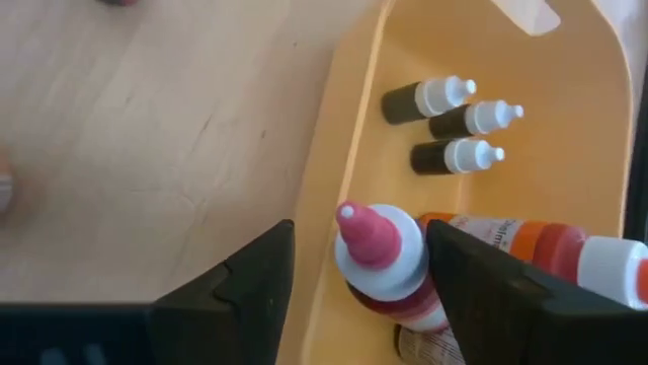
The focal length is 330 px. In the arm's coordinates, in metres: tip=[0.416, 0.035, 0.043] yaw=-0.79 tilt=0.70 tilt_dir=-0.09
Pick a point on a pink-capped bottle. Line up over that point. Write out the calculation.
Pink-capped bottle: pixel (380, 248)
Going straight down, the gripper lands at: (356, 239)
Error right in the image ≈ -0.009 m (as if seen from straight overhead; perspective puts the point's pixel right of the landing spot)
Error up in the image ≈ -0.001 m
Image right, in the arm's axes = (cos(yaw), sin(yaw)) = (cos(-0.79), sin(-0.79)) = (0.704, -0.710)
Image up, in the arm's axes = (-sin(yaw), cos(yaw)) = (0.710, 0.704)
Move = error right * image right + error up * image up = -0.009 * (0.704, -0.710) + (-0.001) * (0.710, 0.704) = (-0.007, 0.006) m
Goal = tip + move = (0.416, 0.035) + (-0.007, 0.006) = (0.409, 0.041) m
Length of the move = sqrt((-0.007)^2 + 0.006^2) = 0.009 m
Lined up already (within 0.02 m)? 0.009 < 0.02, so yes
